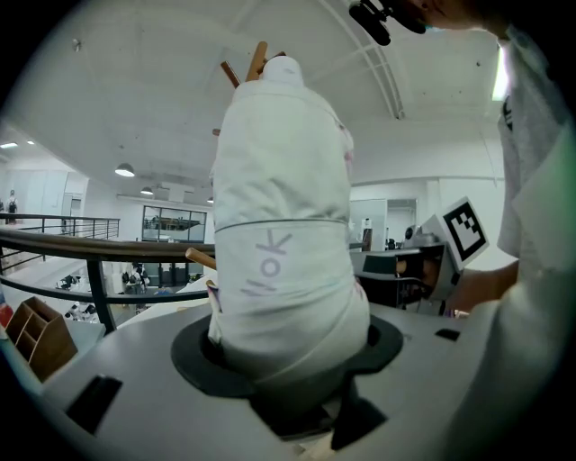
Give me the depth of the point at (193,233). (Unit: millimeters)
5565 millimeters

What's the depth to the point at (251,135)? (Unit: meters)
0.065 meters

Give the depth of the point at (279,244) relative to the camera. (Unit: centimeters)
6.0 centimeters

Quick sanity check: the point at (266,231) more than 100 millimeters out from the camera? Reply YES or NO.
NO

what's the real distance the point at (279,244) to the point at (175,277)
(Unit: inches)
312.1 inches

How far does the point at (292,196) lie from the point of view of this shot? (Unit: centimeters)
6.4 centimeters

